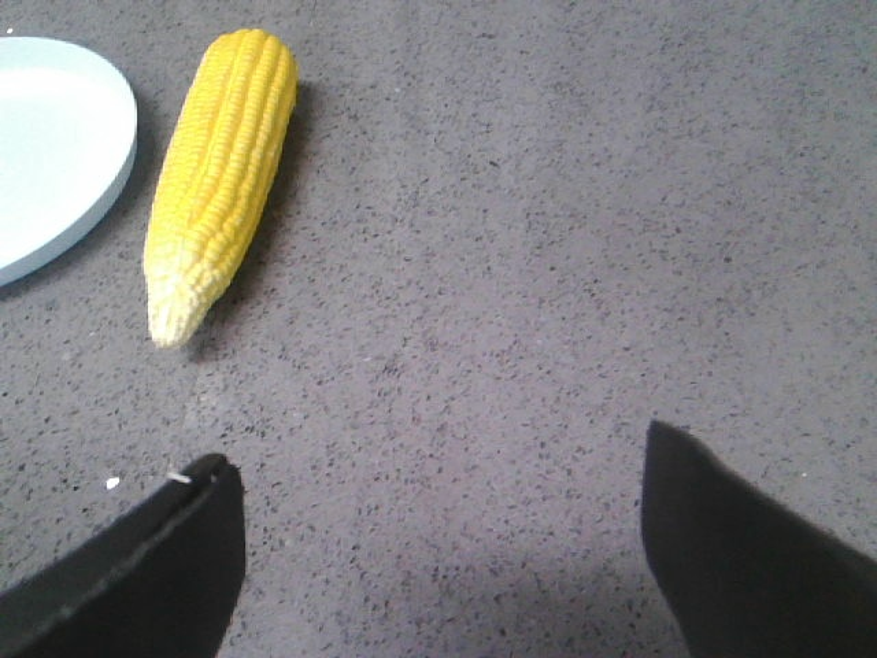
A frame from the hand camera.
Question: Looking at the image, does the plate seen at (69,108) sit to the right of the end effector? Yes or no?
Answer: No

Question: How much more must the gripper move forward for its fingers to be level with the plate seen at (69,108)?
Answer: Roughly 30.2 centimetres

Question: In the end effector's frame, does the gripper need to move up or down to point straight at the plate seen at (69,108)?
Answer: Up

